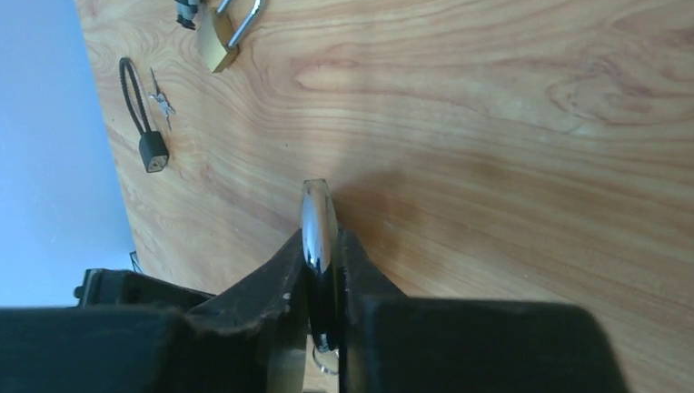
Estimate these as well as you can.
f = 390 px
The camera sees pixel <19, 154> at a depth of 59 cm.
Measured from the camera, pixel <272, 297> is 9 cm away.
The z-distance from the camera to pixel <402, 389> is 3 cm.
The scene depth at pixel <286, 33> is 19 cm.
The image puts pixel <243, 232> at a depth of 30 cm.
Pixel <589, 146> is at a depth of 11 cm.
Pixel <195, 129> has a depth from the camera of 32 cm.
